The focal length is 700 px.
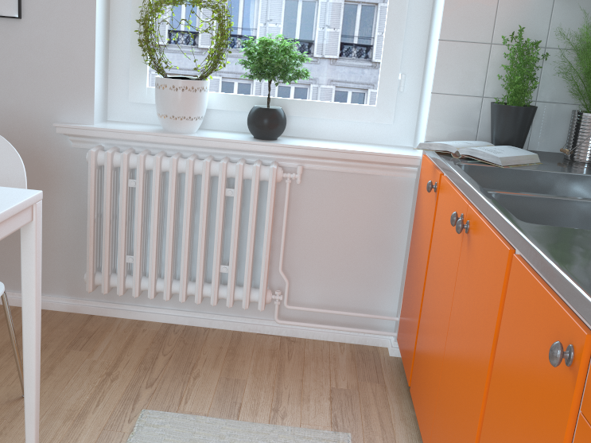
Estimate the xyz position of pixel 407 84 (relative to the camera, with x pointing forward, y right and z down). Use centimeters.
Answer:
(287, 45, -55)

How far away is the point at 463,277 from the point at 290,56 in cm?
122

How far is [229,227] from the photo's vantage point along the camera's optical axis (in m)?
2.85

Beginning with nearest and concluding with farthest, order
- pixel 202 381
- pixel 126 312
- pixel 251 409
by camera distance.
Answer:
1. pixel 251 409
2. pixel 202 381
3. pixel 126 312

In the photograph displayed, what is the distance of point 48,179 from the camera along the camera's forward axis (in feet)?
9.27

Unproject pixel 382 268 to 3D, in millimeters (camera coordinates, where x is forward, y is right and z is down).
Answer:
(2868, 350, 189)

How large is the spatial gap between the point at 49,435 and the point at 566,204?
1.58 meters

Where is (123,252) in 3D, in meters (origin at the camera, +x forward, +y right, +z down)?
(2.75, -0.68, 0.12)

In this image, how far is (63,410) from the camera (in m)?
2.19

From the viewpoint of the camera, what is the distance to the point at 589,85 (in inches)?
91.4

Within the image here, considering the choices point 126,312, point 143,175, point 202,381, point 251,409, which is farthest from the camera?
point 126,312

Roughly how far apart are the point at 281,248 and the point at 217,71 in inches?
30.3

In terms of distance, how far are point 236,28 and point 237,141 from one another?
484 mm

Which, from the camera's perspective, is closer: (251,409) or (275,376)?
(251,409)

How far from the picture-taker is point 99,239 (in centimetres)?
282

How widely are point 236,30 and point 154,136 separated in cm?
55

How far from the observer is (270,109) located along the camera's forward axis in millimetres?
2712

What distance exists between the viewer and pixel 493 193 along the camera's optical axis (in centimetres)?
181

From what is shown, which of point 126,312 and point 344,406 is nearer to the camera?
point 344,406

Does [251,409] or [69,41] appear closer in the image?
[251,409]

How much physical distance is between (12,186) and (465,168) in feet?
4.54

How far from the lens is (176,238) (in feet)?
9.21

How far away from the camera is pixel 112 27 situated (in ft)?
9.35
